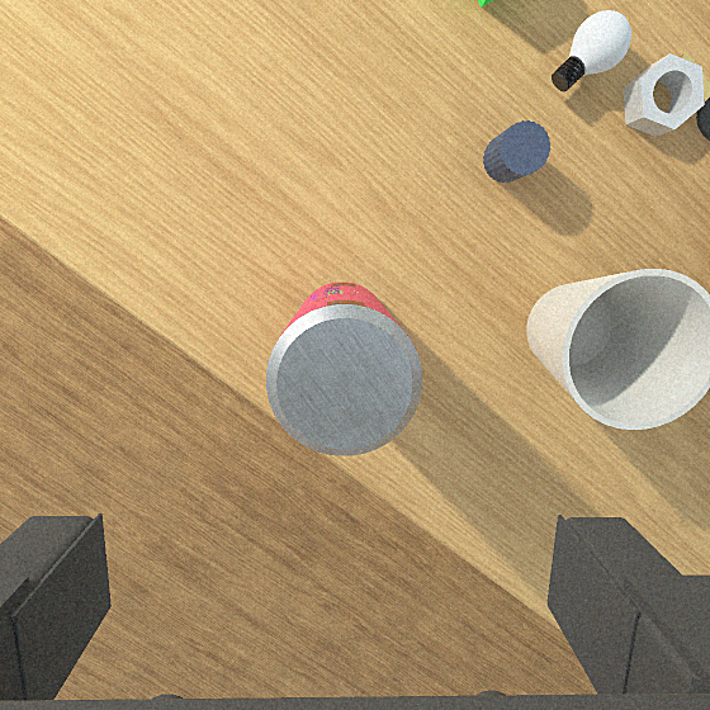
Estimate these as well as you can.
pointing at the cup: required horizontal and vertical move
Reply in plain English.

The lateral and vertical move bringing the gripper in line with the cup is 16.3 centimetres to the right and 0.6 centimetres up.

What planar nudge makes the fingers point straight at the cap? Reply in plain English.

The planar move that aligns the end effector with the cap is 9.1 centimetres to the right and 10.7 centimetres up.

As viewed from the wrist camera, by how much is the can above or below the gripper's line? Reply in plain English.

In the tool frame, the up-or-down offset from the tool line to the can is 2.2 centimetres up.

In the wrist view, how should the gripper be shifted to sit in line with the key? Reply in plain English.

Before approaching the key, the arm must first move 20.3 centimetres to the right and 13.3 centimetres up.

How far must the jaws travel forward to reach the level of the key? Reply in plain English.

The axial distance from the jaws to the key is 20.2 centimetres.

Starting from the current fingertip position, how should the arm move in the gripper frame to reach the bulb? Reply in plain English.

In gripper coordinates, the offset from the fingertips to the bulb is 12.9 centimetres to the right, 15.6 centimetres up and 18.3 centimetres forward.

In the approach direction, what's the distance between the fingertips and the cup? Reply in plain English.

In the pointing direction, the distance still to close between the jaws and the cup is 18.2 centimetres.

What planar nudge makes the fingers point straight at the nut? Reply in plain English.

Lining the jaws up with the nut requires a translation of 18.4 centimetres to the right and 14.2 centimetres up.

